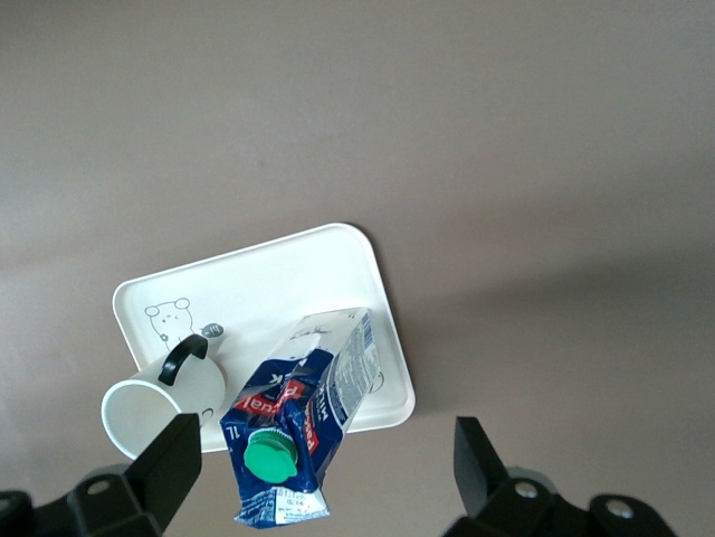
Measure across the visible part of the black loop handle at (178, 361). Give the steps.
True span ≈ 5.7 cm
Endpoints: (158, 379), (205, 339)
Span in the image = sqrt((205 - 158)^2 + (379 - 339)^2) = 62 px
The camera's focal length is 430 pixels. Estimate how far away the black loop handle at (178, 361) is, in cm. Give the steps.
Distance from the camera = focal length * true span / span in the image = 430 * 5.7 / 62 = 39.5 cm
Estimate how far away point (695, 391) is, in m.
0.39
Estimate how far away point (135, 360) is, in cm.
49.8
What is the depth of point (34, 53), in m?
0.43
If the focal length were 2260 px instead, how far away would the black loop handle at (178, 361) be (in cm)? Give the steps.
Distance from the camera = focal length * true span / span in the image = 2260 * 5.7 / 62 = 207.8 cm
